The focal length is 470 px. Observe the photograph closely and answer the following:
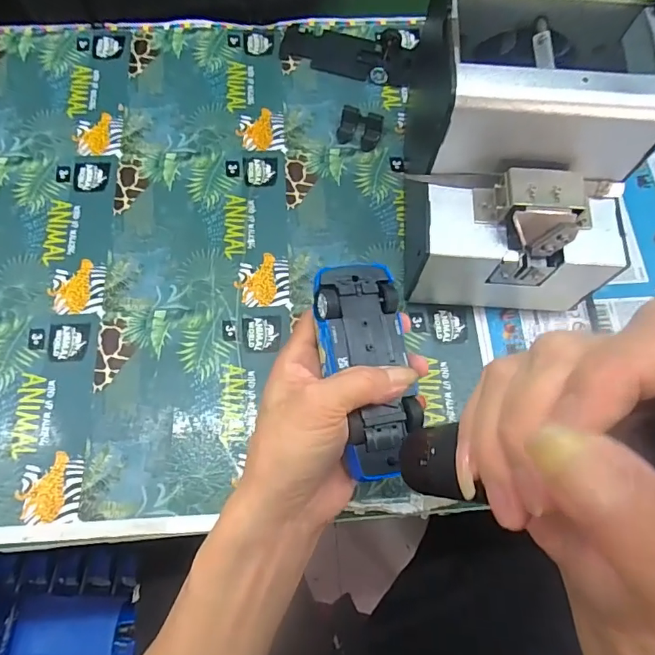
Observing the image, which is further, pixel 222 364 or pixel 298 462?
pixel 222 364

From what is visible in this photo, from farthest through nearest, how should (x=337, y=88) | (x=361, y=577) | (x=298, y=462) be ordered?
(x=361, y=577), (x=337, y=88), (x=298, y=462)

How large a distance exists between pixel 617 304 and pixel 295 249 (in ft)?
0.844

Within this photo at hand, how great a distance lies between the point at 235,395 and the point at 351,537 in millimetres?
752

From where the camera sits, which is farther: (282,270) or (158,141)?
(158,141)

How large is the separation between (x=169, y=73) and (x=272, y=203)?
17.1cm

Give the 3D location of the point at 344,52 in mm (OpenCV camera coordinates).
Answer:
(16, -260, 444)

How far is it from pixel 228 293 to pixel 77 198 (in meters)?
0.156

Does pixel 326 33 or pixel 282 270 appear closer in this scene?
pixel 282 270

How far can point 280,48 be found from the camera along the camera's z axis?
0.443 meters

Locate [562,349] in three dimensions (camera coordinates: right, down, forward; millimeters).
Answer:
(71, 7, 141)

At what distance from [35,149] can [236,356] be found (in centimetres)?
25.8

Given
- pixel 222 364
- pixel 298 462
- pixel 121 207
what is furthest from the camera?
pixel 121 207

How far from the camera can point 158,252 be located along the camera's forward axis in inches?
14.53

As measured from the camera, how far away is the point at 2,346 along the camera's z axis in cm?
34.2

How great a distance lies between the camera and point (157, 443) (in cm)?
32.4

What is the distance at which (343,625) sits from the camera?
480mm

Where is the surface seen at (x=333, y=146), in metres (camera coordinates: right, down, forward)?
(0.005, -0.159, 0.410)

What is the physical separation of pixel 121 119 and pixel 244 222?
0.506ft

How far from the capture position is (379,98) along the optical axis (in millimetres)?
432

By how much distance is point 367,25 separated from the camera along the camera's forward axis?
1.500 feet

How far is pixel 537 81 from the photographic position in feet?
0.812

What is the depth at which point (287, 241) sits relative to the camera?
0.378 metres
